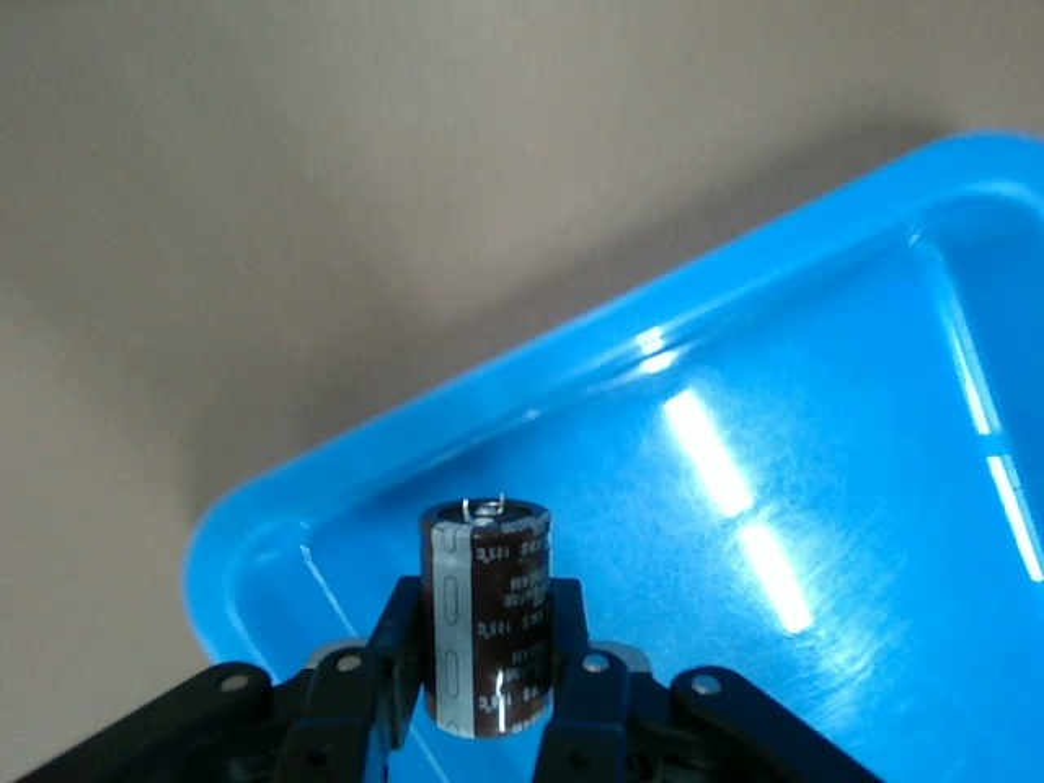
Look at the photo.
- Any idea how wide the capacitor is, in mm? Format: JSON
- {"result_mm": 27}
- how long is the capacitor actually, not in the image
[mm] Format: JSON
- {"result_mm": 50}
